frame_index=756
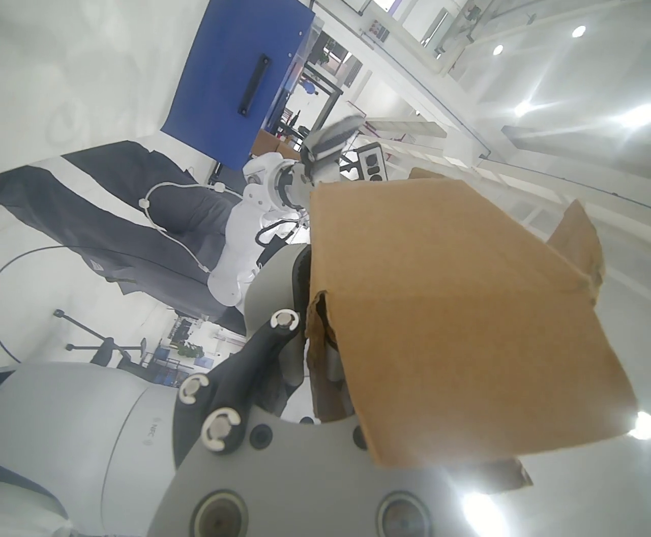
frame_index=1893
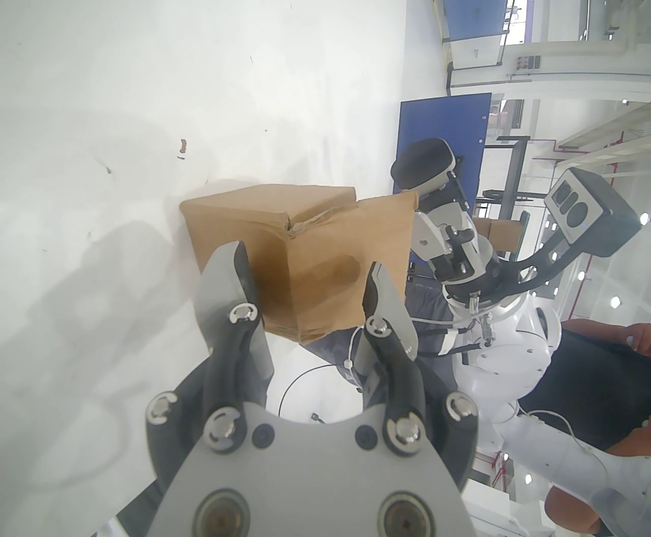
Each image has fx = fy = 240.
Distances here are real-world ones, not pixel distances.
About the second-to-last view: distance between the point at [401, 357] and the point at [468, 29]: 7.8 m
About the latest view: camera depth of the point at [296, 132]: 0.2 m
